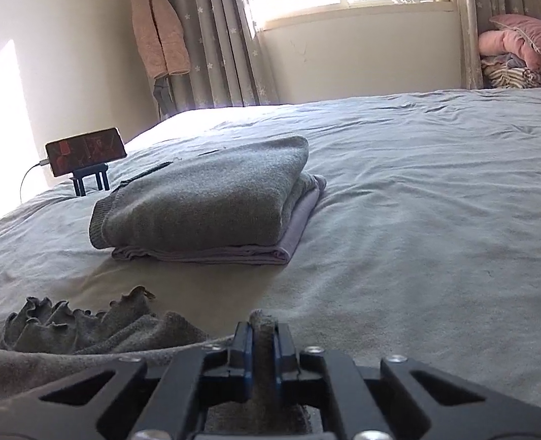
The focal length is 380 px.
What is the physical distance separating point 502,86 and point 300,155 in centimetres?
195.6

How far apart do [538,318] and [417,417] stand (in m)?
0.171

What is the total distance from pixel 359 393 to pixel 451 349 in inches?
5.16

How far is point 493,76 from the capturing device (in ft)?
5.773

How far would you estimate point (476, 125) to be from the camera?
0.658m

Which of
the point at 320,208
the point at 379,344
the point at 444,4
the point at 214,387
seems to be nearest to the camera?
the point at 214,387

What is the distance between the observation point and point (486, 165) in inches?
16.96

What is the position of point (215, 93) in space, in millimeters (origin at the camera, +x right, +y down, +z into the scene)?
(-342, -800, 2273)

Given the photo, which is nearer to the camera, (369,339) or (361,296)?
(369,339)

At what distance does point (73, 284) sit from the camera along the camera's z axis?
0.322 metres

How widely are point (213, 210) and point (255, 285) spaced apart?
2.70 inches

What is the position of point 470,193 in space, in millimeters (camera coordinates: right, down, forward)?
(210, -30, 357)

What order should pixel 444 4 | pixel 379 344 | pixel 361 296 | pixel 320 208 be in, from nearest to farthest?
pixel 379 344
pixel 361 296
pixel 320 208
pixel 444 4

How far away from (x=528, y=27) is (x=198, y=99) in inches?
78.52

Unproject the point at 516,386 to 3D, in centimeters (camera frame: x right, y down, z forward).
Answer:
(11.9, 7.7, 13.9)

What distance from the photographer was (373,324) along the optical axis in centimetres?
20.9

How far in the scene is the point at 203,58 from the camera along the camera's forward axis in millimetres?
2198

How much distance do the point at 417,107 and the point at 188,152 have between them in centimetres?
62.6

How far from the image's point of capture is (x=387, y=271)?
0.256 meters

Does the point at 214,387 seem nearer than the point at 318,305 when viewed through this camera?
Yes

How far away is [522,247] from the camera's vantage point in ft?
0.809

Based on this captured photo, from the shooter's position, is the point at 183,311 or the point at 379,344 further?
the point at 183,311

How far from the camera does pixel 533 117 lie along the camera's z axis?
0.678m
